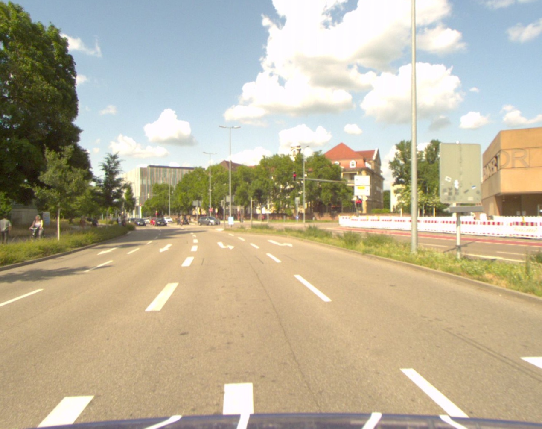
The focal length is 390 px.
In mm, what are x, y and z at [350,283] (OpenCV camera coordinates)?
(1779, 1596, 9118)

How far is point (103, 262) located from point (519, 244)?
19.6 meters

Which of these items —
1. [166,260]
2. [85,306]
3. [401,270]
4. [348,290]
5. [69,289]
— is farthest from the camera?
[166,260]

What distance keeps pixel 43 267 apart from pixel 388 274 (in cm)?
1206

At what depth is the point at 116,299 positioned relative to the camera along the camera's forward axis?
792cm

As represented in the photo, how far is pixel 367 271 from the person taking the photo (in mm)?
10697

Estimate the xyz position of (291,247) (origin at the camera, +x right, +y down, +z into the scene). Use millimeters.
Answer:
(904, 1626, 19188)

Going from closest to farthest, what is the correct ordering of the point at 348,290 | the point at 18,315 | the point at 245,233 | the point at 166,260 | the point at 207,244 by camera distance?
the point at 18,315
the point at 348,290
the point at 166,260
the point at 207,244
the point at 245,233

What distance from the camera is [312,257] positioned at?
14523mm

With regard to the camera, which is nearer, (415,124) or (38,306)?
(38,306)

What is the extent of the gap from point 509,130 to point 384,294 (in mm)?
28192

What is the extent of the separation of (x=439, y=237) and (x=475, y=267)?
51.8 feet

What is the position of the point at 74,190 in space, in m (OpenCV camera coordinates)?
(-9.83, -1.15, 18.64)

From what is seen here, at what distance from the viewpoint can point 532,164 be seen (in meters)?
29.7

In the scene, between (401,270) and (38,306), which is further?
(401,270)

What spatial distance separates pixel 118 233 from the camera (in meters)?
29.6

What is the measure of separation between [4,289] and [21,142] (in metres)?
19.2

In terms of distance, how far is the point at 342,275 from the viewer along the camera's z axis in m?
10.2

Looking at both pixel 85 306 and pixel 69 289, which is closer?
pixel 85 306

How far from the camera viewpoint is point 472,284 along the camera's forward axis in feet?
26.4

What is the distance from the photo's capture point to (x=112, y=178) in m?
30.2

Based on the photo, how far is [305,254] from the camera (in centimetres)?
1550

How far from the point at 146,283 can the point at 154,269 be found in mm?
2591
